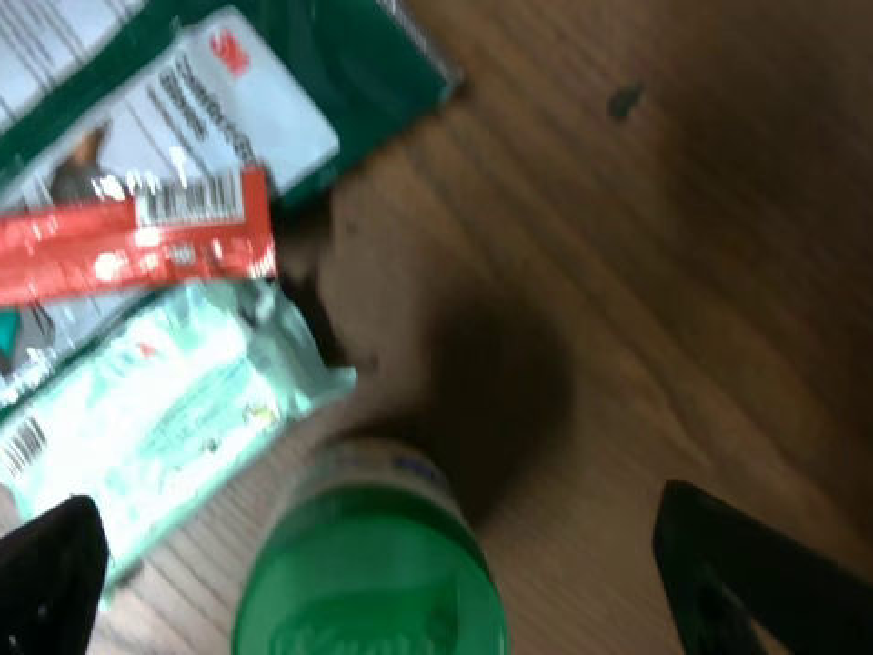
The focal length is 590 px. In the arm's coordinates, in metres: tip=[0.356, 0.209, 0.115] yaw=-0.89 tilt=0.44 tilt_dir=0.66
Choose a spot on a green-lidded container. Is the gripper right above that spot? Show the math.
Green-lidded container: at (370, 583)
Where the gripper would land: (365, 423)
Error right in the picture ~ 0.001 m
Error up in the picture ~ -0.023 m
Picture right, in the arm's axes = (cos(yaw), sin(yaw)) = (cos(-0.89), sin(-0.89)) = (0.629, -0.777)
Picture up, in the arm's axes = (-sin(yaw), cos(yaw)) = (0.777, 0.629)
Move = error right * picture right + error up * picture up = 0.001 * (0.629, -0.777) + (-0.023) * (0.777, 0.629) = (-0.017, -0.015) m
Goal = tip + move = (0.356, 0.209) + (-0.017, -0.015) = (0.339, 0.194) m
Distance to move = sqrt((-0.017)**2 + (-0.015)**2) = 0.023 m
Lined up (within 0.02 m)? 0.023 >= 0.02, so no
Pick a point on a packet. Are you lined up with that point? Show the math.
Packet: at (148, 424)
Where the gripper would land: (365, 423)
Error right in the picture ~ -0.071 m
Error up in the picture ~ 0.002 m
Picture right, in the arm's axes = (cos(yaw), sin(yaw)) = (cos(-0.89), sin(-0.89)) = (0.629, -0.777)
Picture up, in the arm's axes = (-sin(yaw), cos(yaw)) = (0.777, 0.629)
Move = error right * picture right + error up * picture up = -0.071 * (0.629, -0.777) + 0.002 * (0.777, 0.629) = (-0.043, 0.056) m
Goal = tip + move = (0.356, 0.209) + (-0.043, 0.056) = (0.313, 0.265) m
Distance to move = sqrt((-0.043)**2 + 0.056**2) = 0.071 m
Lined up (within 0.02 m)? 0.071 >= 0.02, so no
